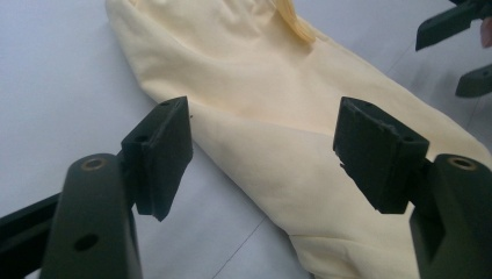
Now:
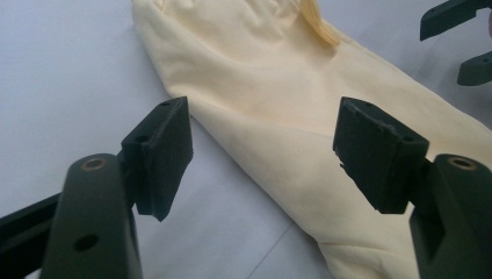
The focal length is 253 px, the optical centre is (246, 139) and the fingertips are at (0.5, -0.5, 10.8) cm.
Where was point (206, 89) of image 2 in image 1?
[180, 84]
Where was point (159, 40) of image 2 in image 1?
[132, 35]
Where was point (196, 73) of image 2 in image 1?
[169, 69]
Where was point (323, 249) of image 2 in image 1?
[294, 241]
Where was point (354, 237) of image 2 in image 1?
[322, 229]
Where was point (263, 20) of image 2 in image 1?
[239, 17]
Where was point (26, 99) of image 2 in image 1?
out of view
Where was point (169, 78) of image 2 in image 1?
[143, 73]
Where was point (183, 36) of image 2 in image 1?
[156, 32]
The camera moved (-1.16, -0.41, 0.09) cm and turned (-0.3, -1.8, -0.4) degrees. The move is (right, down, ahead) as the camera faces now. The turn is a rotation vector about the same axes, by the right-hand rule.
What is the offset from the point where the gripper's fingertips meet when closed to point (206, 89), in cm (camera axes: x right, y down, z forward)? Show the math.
In image 1: (180, 84)
Lens distortion: small
Without the rotation = (180, 84) rotated by (0.3, 1.8, 0.4) degrees = (189, 83)
Shift in x = 189 - 206 = -17 px
Pixels from centre = 189 - 246 = -57 px
Depth = (focal length * move right - pixels from centre * move ahead) / shift = (253 * (-1.16) - (-57) * 0.09) / (-17) = (-293.48 - (-5.13)) / (-17) = -288.35 / (-17) = 17.0 cm
Right of the camera = (x - centre x) * depth / focal length = (206 - 246) * 17.0 / 253 = -2.7 cm
Down from the camera = (y - centre y) * depth / focal length = (89 - 139) * 17.0 / 253 = -3.4 cm
Offset = (right, down, depth) - fingertips = (-2.7, -3.4, 17.0) - (0.5, -0.5, 10.8) = (-3.2, -2.9, 6.2) cm
Between the fingers? no
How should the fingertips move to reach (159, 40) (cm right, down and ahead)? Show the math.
In image 1: (132, 35)
Lens distortion: small
Without the rotation = (132, 35) rotated by (0.3, 1.8, 0.4) degrees = (142, 34)
Shift in x = 142 - 159 = -17 px
Pixels from centre = 142 - 246 = -104 px
Depth = (focal length * move right - pixels from centre * move ahead) / shift = (253 * (-1.16) - (-104) * 0.09) / (-17) = (-293.48 - (-9.36)) / (-17) = -284.12 / (-17) = 16.7 cm
Right of the camera = (x - centre x) * depth / focal length = (159 - 246) * 16.7 / 253 = -5.7 cm
Down from the camera = (y - centre y) * depth / focal length = (40 - 139) * 16.7 / 253 = -6.5 cm
Offset = (right, down, depth) - fingertips = (-5.7, -6.5, 16.7) - (0.5, -0.5, 10.8) = (-6.2, -6.0, 5.9) cm
Between the fingers? no
